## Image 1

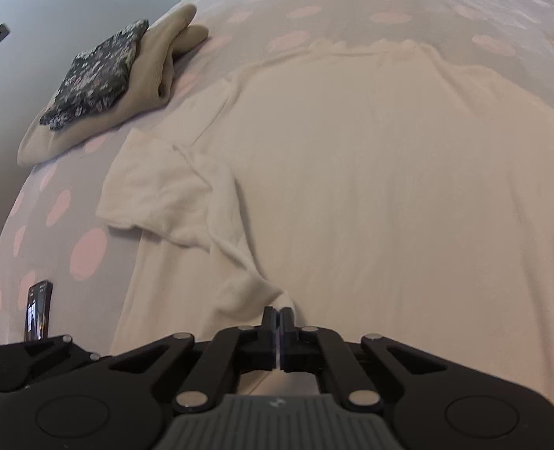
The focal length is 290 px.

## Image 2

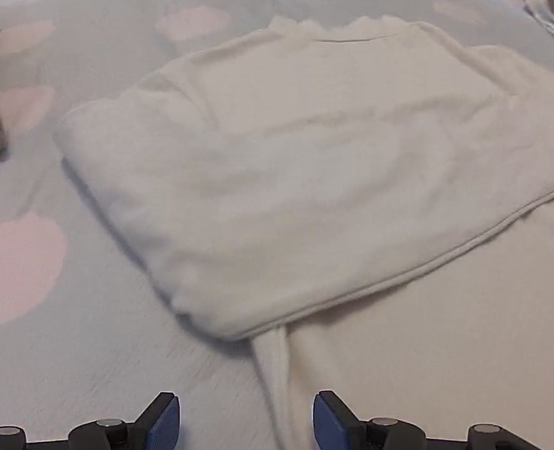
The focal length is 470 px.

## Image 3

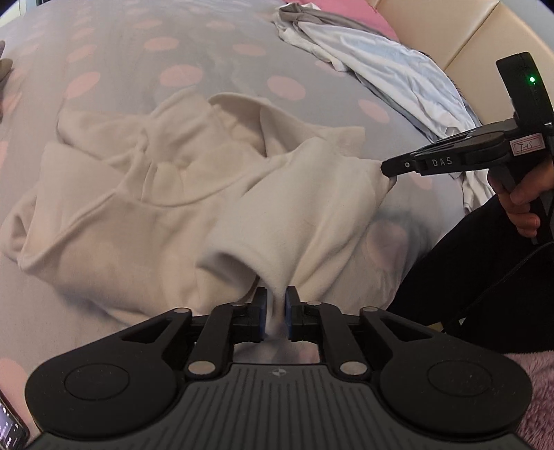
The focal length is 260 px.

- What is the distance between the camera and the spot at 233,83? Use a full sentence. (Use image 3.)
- The z-distance from the camera to the spot at 233,83 is 357 millimeters.
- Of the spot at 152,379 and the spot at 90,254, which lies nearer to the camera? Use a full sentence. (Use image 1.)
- Checking the spot at 152,379 against the spot at 90,254, the one with less depth is the spot at 152,379.
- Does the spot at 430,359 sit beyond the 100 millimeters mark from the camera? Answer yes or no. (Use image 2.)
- yes
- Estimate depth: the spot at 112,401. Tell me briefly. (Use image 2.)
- The spot at 112,401 is at a depth of 177 millimeters.
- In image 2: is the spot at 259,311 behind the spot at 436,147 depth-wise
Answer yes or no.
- no
